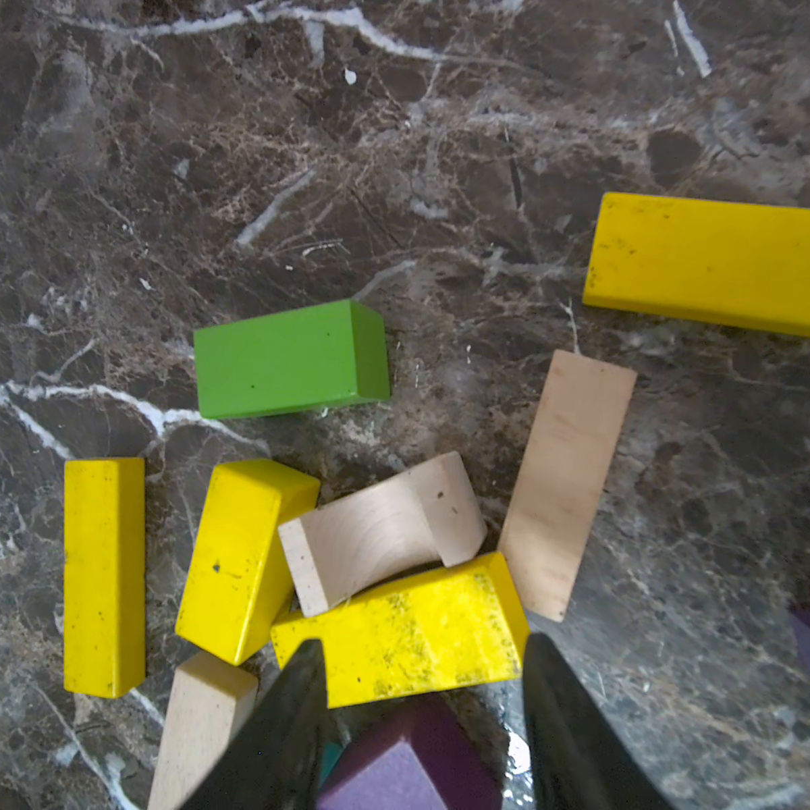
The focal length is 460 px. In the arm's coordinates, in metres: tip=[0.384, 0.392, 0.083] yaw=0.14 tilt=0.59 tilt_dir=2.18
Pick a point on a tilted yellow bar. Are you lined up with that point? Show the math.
Tilted yellow bar: pixel (402, 632)
Spot straight below the gripper: (465, 595)
Error right in the image ≈ -0.021 m
Error up in the image ≈ -0.015 m
Image right, in the arm's axes = (cos(yaw), sin(yaw)) = (cos(0.14), sin(0.14)) = (0.990, 0.140)
Image up, in the arm's axes = (-sin(yaw), cos(yaw)) = (-0.140, 0.990)
Move = error right * image right + error up * image up = -0.021 * (0.990, 0.140) + (-0.015) * (-0.140, 0.990) = (-0.019, -0.018) m
Target = tip + move = (0.384, 0.392) + (-0.019, -0.018) = (0.365, 0.374) m
Distance to move = sqrt((-0.019)^2 + (-0.018)^2) = 0.026 m
Lined up (within 0.02 m)? 0.026 >= 0.02, so no
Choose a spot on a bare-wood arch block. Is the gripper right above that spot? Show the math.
Bare-wood arch block: pixel (383, 532)
Spot straight below the gripper: (465, 595)
Error right in the image ≈ -0.032 m
Error up in the image ≈ 0.012 m
Image right, in the arm's axes = (cos(yaw), sin(yaw)) = (cos(0.14), sin(0.14)) = (0.990, 0.140)
Image up, in the arm's axes = (-sin(yaw), cos(yaw)) = (-0.140, 0.990)
Move = error right * image right + error up * image up = -0.032 * (0.990, 0.140) + 0.012 * (-0.140, 0.990) = (-0.033, 0.007) m
Target = tip + move = (0.384, 0.392) + (-0.033, 0.007) = (0.351, 0.399) m
Distance to move = sqrt((-0.033)^2 + 0.007^2) = 0.034 m
Lined up (within 0.02 m)? 0.034 >= 0.02, so no
